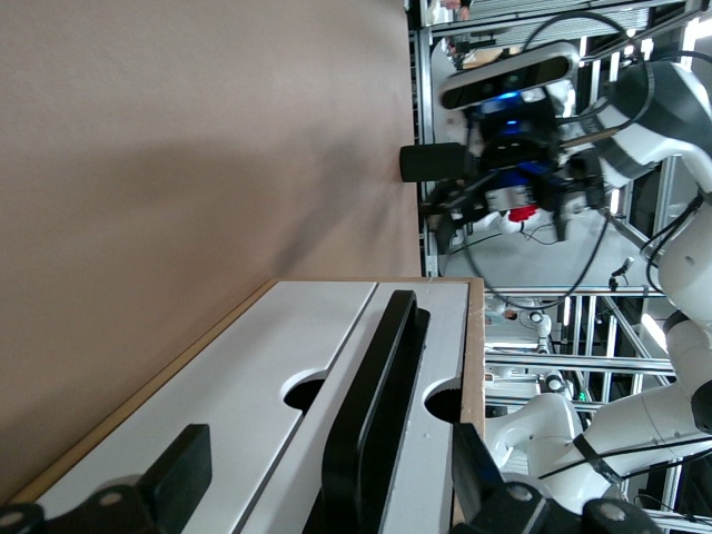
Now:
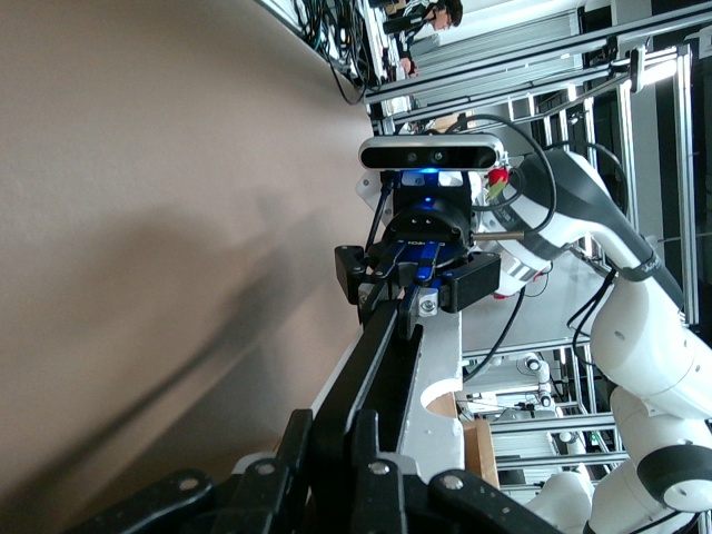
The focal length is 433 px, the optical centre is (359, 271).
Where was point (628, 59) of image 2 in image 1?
out of view
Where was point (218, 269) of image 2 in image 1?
[217, 79]
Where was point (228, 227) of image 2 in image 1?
[233, 41]
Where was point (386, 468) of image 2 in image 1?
on the gripper
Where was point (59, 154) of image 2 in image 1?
out of view
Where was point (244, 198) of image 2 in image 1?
[254, 20]
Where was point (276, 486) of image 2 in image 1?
on the gripper
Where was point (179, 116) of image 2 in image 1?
out of view
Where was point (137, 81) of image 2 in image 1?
out of view
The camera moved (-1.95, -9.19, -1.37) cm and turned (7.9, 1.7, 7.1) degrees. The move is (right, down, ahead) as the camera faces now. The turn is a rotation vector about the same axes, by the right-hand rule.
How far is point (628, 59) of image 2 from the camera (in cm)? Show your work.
In image 1: out of view, so can't triangulate
Depth by eye: about 121.7 cm
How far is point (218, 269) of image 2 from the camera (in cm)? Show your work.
In image 1: (217, 79)
Lens distortion: small
Without the rotation = (217, 79) rotated by (-7.9, -1.7, -7.1) degrees = (191, 164)
Shift in y = 164 - 269 = -105 px
Pixels from centre = 164 - 271 = -107 px
Depth = (focal length * move down - pixels from centre * move ahead) / shift = (433 * (-9.19) - (-107) * (-1.37)) / (-105) = (-3979.27 - 146.59) / (-105) = -4125.86 / (-105) = 39.3 cm
